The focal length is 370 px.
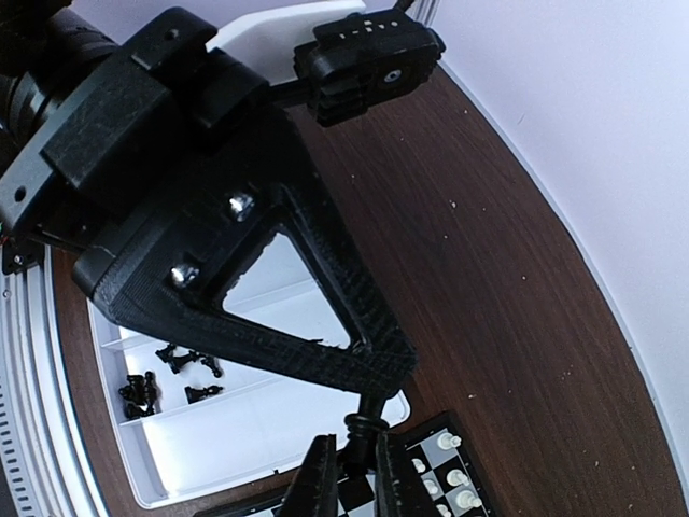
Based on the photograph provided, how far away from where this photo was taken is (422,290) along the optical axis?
1.377 ft

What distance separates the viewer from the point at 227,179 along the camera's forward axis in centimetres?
8.1

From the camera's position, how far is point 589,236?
0.50m

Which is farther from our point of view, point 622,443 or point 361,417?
point 622,443

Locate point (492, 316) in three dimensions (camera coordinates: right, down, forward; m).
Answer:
(0.174, 0.074, 0.420)

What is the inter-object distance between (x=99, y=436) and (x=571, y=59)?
767 millimetres

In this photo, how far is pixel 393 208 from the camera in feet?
1.52

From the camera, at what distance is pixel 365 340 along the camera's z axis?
9.8cm

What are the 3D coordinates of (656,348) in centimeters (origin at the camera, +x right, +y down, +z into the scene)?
(47.6, 14.4, 41.7)

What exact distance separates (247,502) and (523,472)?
30.4cm

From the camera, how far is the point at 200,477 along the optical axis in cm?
28.9

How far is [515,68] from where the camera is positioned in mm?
517

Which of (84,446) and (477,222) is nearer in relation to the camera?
(84,446)

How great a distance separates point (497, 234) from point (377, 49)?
0.42 metres

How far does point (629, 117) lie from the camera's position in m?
0.37

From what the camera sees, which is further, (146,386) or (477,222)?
(477,222)

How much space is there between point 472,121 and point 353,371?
22.92 inches

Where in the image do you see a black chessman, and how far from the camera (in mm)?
(366, 421), 92 mm
